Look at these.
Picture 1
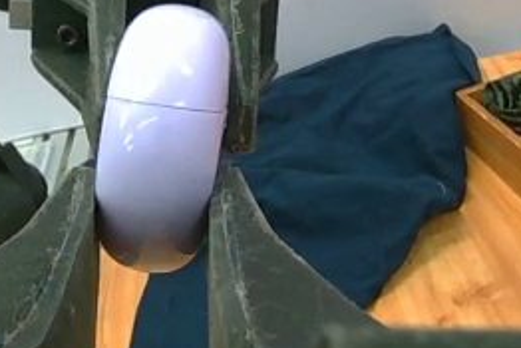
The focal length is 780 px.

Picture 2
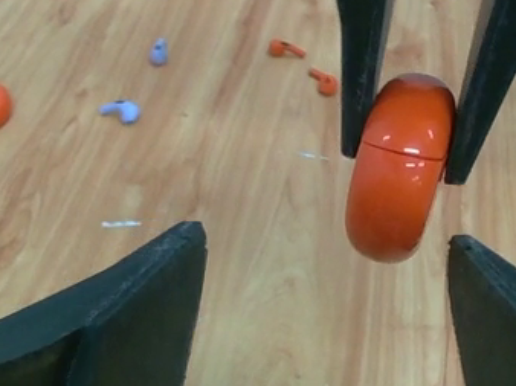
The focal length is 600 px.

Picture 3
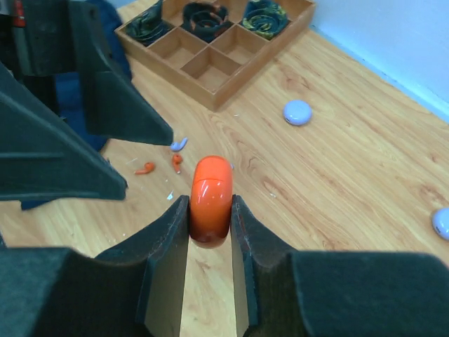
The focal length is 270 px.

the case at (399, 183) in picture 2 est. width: 2.0 centimeters.
